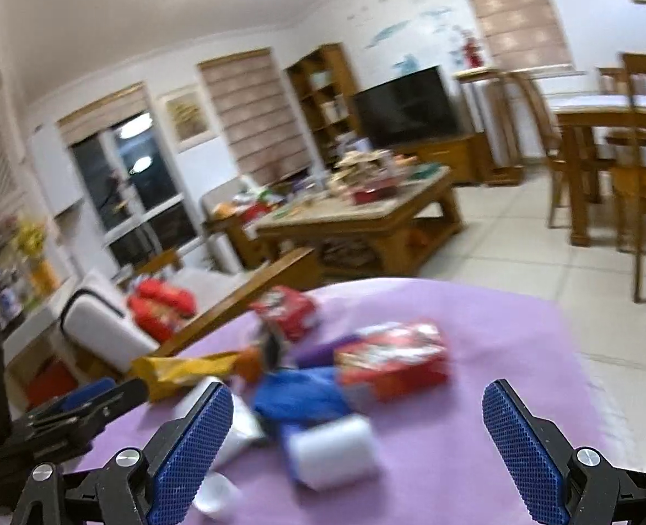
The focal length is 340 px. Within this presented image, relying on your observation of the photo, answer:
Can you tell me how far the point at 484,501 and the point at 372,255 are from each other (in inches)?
79.82

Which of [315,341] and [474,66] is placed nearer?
[315,341]

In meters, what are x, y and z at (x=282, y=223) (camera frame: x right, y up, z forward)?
(-0.287, 0.275, 2.410)

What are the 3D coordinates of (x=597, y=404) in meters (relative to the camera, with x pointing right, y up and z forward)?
(0.176, -0.087, 0.153)

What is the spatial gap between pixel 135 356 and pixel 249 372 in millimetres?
838

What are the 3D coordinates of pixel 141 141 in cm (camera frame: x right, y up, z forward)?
(-206.0, 140.4, 330.9)

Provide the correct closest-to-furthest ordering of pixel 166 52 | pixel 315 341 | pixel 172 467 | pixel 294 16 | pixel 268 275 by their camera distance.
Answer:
pixel 172 467
pixel 315 341
pixel 268 275
pixel 166 52
pixel 294 16

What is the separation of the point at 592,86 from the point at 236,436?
3.563 metres

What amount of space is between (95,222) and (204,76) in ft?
6.990

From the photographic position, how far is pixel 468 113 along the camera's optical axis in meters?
2.832

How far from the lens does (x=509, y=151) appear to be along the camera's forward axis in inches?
109.29

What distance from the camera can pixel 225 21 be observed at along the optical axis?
334.2 centimetres

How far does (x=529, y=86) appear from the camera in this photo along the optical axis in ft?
5.258

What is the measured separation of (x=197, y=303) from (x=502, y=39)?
351.8 centimetres

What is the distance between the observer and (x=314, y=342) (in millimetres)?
379

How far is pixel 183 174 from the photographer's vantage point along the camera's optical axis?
362.0cm

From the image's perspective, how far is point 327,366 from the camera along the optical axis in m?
0.323

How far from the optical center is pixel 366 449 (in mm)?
193

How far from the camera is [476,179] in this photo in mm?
3038

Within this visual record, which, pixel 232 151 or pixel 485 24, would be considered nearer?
pixel 485 24

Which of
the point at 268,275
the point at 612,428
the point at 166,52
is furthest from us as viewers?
the point at 166,52

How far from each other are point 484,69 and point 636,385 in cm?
275.8

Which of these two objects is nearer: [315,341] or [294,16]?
[315,341]
